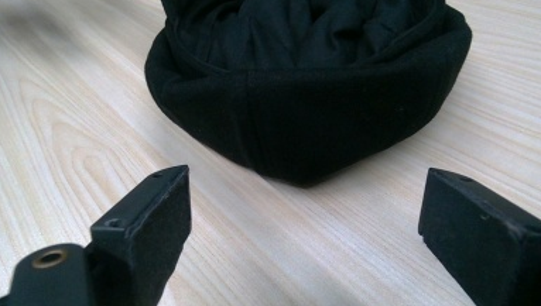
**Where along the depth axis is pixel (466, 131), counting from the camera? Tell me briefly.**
189 millimeters from the camera.

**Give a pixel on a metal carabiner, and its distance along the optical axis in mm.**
This image doesn't seem to have a metal carabiner in it.

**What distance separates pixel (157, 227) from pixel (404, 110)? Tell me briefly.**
My estimate is 128 millimeters.

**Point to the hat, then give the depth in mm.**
(308, 81), 134 millimeters

